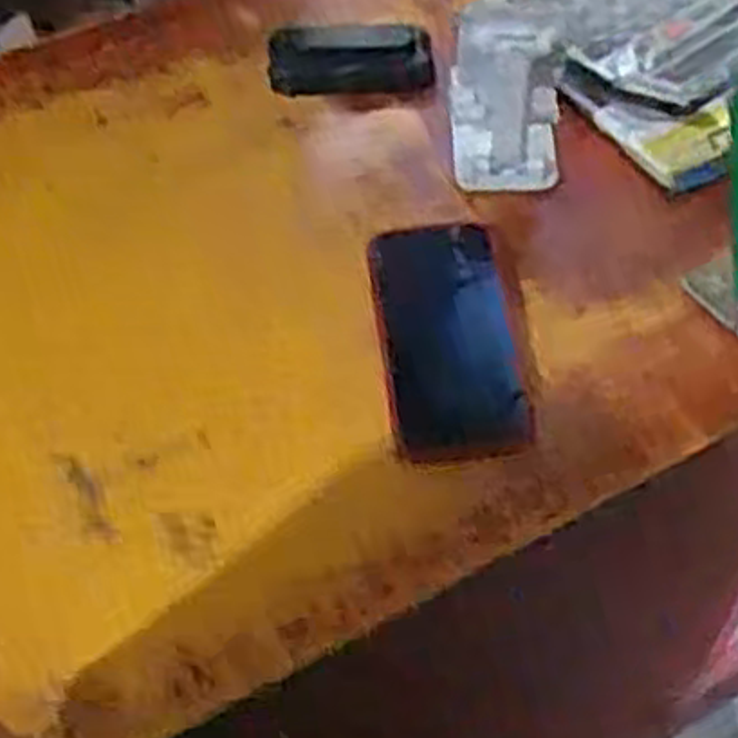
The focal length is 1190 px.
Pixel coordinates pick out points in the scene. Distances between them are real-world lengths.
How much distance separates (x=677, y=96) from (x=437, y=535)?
1.125 ft

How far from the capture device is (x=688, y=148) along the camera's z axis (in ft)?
2.572

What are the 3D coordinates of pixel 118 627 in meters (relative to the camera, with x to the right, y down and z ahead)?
(-0.126, 0.130, 0.604)

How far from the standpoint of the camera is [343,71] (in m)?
0.843

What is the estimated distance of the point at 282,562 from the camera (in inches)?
24.77

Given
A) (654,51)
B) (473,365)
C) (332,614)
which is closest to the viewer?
(332,614)

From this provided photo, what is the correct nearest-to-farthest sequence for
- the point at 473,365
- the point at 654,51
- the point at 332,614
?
the point at 332,614
the point at 473,365
the point at 654,51

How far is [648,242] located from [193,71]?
331 mm

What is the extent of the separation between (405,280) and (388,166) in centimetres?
9.2

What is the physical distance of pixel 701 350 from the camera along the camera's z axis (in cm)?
71.1

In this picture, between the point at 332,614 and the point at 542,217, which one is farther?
the point at 542,217

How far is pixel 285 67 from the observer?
845mm

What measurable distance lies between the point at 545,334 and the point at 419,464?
127 mm

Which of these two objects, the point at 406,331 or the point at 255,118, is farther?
the point at 255,118

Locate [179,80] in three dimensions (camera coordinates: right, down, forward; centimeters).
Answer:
(-12.6, -19.3, 84.6)

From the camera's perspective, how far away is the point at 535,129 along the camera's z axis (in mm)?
789

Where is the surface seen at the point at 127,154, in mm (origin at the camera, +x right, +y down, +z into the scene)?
(-161, -143, 842)

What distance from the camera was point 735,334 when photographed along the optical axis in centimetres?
71.7

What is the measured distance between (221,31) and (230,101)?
101 millimetres

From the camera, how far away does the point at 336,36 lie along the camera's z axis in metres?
0.848

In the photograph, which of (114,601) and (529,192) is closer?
(114,601)

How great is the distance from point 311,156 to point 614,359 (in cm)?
25.5

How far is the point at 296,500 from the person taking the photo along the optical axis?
0.648 metres
